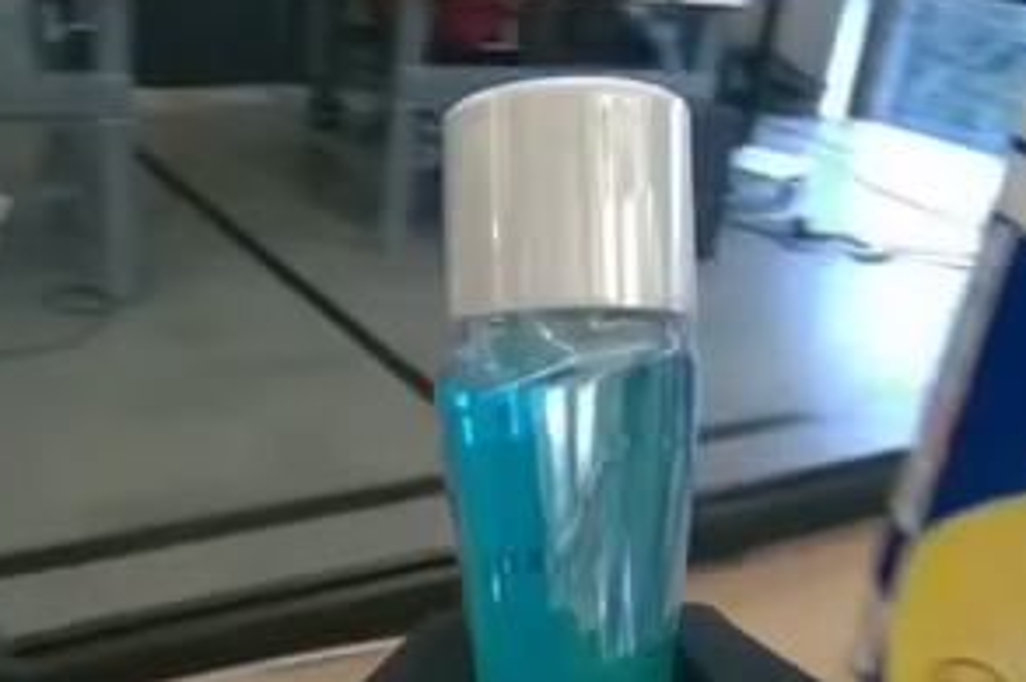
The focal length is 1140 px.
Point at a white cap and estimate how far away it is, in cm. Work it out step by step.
Location: (569, 148)
Edge pixels: (444, 200), (689, 192)
Span in pixels = √((689 − 444)² + (200 − 192)²) = 245 px
Physical span ≈ 2.1 cm
Distance from the camera = focal length × physical span / span in pixels = 1140 × 2.1 / 245 = 9.8 cm
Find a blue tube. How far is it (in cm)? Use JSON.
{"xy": [569, 382], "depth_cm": 9.2}
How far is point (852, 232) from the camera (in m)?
4.220
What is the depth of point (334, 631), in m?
0.361
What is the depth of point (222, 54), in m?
4.377
